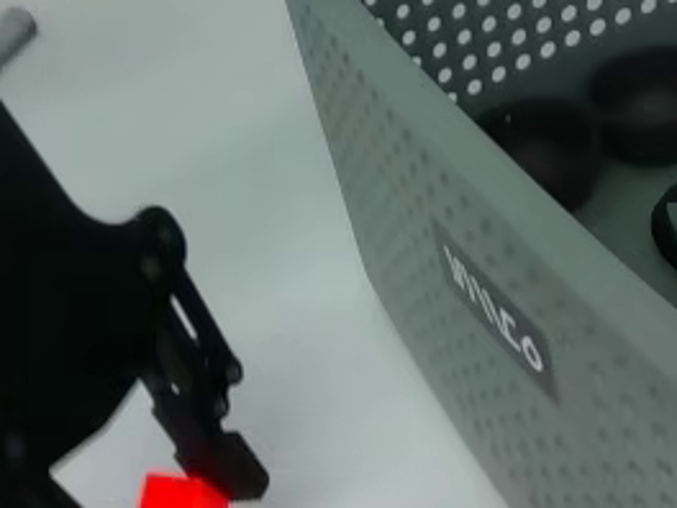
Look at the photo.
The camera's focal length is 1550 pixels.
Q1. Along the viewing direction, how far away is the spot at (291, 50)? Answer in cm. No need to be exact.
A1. It's 63 centimeters away.

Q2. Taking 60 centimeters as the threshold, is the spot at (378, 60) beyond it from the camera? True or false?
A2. False.

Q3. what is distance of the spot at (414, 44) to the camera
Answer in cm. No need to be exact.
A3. Depth: 51 centimeters.

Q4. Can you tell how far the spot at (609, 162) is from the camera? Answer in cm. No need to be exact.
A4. 53 centimeters.

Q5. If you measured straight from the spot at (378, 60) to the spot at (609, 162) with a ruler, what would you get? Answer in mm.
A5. ~208 millimeters

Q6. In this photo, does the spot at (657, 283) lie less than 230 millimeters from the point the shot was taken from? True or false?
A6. False.

